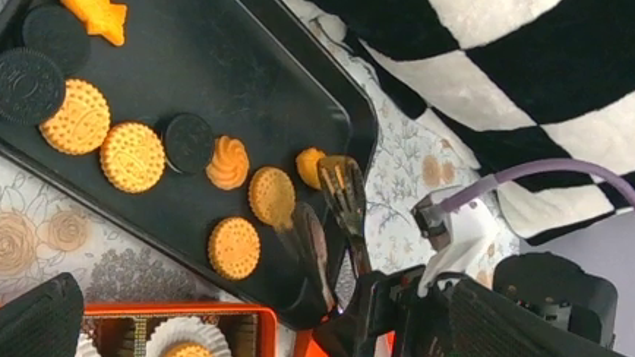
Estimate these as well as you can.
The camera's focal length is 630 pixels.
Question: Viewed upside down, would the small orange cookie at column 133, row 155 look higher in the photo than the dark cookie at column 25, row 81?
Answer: yes

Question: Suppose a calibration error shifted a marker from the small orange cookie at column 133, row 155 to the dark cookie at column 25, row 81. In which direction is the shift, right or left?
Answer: left

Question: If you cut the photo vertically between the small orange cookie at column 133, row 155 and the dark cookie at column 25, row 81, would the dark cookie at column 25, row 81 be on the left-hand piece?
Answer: yes

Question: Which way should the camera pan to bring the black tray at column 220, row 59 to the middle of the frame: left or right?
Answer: left

